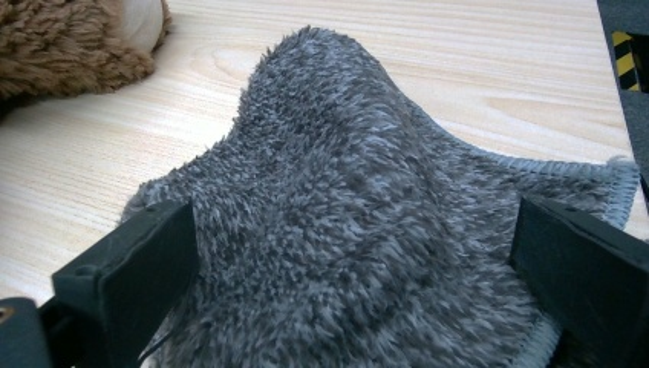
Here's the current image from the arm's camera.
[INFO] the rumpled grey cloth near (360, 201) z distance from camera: 0.083 m.
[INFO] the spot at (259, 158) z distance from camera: 0.114 m.
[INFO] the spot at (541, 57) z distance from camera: 0.177 m.
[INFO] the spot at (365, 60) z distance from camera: 0.115 m.
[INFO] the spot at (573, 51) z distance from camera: 0.178 m.
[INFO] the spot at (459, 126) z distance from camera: 0.151 m.
